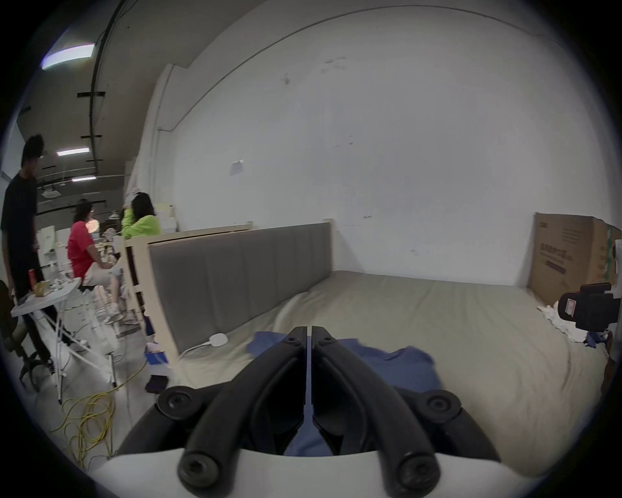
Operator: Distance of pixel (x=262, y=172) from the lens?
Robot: About 161.8 centimeters
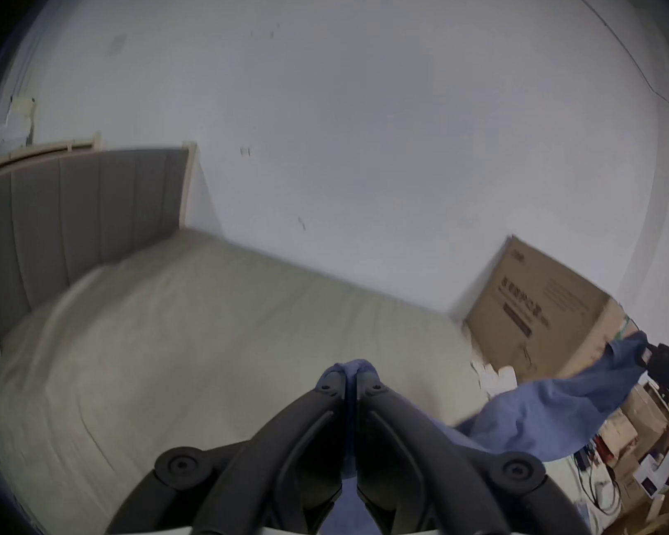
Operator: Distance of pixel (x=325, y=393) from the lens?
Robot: About 8.7 centimeters
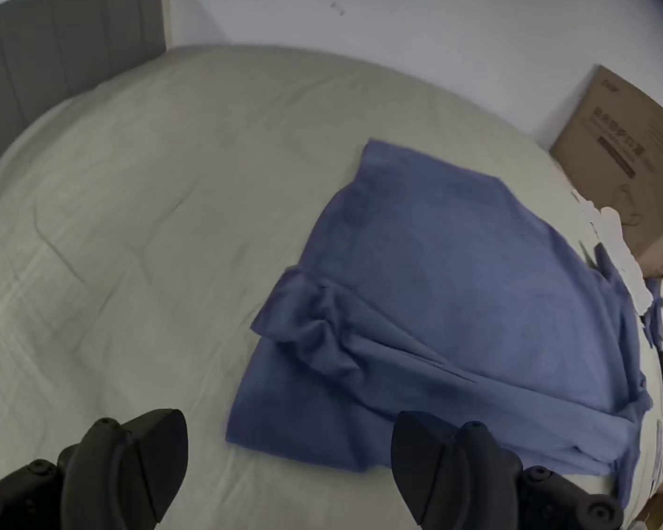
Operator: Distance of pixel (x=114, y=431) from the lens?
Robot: About 5.0 centimeters
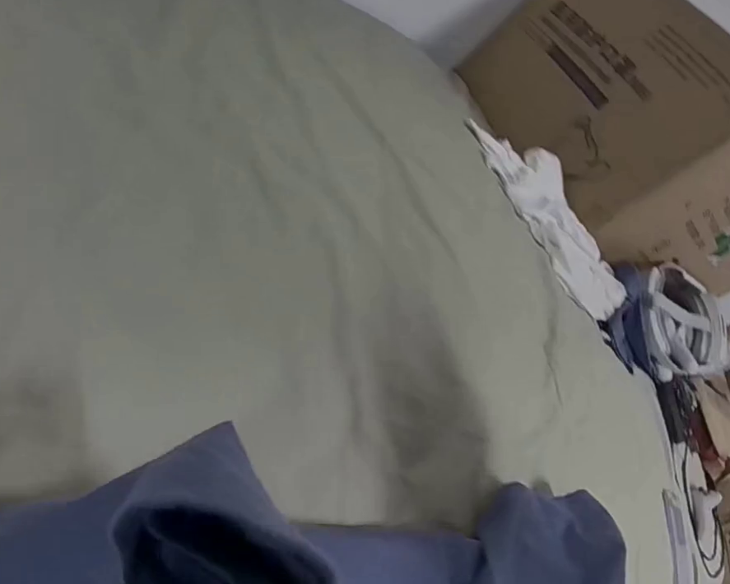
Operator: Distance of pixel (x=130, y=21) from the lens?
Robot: About 38.9 centimeters
